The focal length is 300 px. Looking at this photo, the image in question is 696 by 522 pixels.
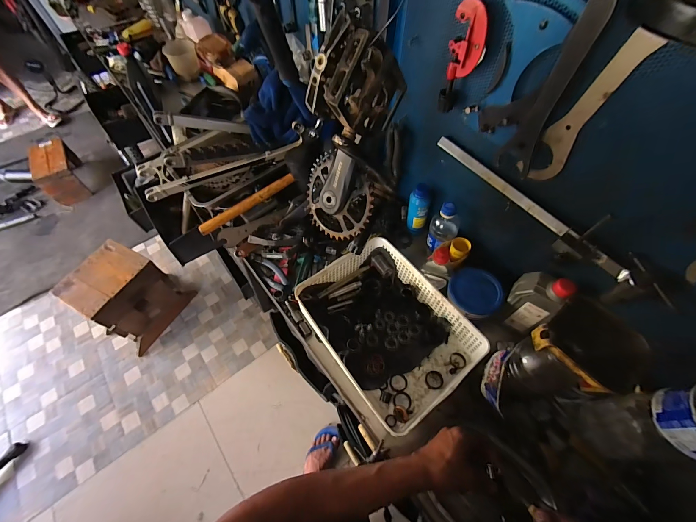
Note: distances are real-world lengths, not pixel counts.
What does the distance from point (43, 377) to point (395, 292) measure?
1.76m

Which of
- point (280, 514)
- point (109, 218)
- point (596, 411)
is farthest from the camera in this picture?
point (109, 218)

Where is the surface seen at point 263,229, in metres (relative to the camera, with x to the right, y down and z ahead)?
(-0.199, -0.073, 0.714)

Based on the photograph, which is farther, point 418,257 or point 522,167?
point 418,257

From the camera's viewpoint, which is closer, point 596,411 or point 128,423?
point 596,411

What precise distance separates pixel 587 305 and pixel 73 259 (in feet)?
7.59

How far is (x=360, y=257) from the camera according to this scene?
0.72 metres

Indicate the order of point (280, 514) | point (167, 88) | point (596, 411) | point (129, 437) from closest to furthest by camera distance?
point (280, 514) → point (596, 411) → point (167, 88) → point (129, 437)

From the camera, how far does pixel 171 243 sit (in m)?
0.95

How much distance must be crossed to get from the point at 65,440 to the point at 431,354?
1616 mm

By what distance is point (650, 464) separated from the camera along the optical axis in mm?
522

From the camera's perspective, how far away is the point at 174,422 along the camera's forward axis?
1326 millimetres

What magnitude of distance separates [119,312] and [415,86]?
1.40 m

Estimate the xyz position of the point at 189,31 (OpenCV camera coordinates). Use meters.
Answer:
(-0.574, -0.830, 1.104)

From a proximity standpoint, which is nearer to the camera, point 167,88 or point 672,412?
point 672,412

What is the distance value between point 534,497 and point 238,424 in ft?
3.86

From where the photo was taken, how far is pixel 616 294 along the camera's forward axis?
466 mm

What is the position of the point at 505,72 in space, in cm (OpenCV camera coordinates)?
(22.5, -26.9, 43.5)

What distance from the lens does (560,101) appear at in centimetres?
40.5

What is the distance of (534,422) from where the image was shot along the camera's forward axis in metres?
0.56

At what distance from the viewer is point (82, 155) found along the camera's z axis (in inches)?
85.79

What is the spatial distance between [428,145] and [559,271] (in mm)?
350

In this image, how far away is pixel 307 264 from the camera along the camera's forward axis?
72.1 cm
